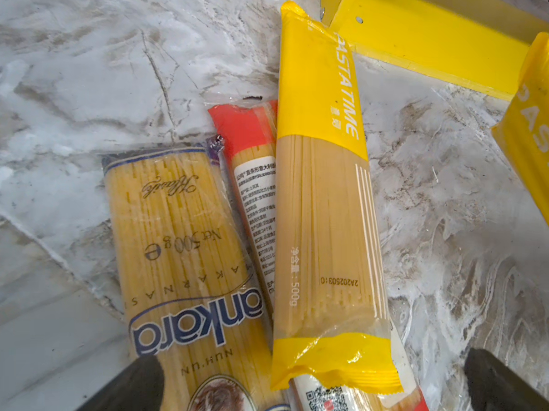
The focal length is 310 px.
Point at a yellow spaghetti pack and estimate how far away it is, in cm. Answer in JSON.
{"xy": [332, 326], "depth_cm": 17.7}
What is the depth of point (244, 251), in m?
0.205
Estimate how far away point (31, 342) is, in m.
0.172
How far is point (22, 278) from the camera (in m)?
0.179
